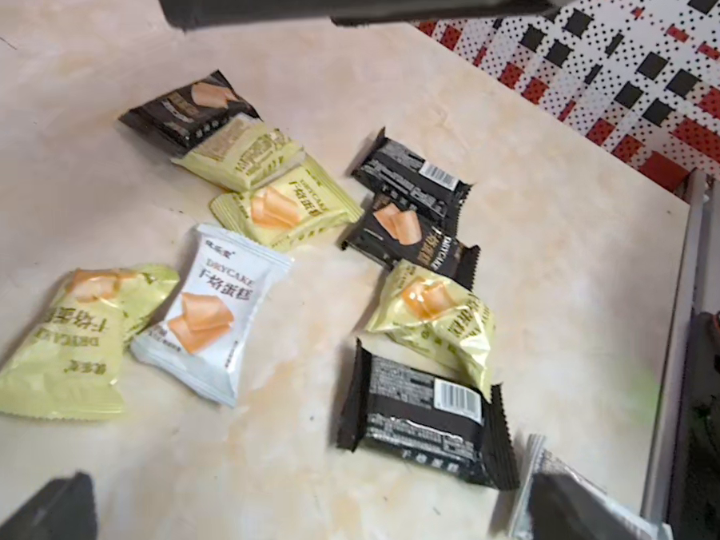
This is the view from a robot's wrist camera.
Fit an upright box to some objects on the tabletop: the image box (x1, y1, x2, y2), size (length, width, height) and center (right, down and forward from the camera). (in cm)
white snack packet: [130, 224, 292, 407]; [7.6, 5.2, 2.1]; [-7.3, 1.7, 27.3] cm

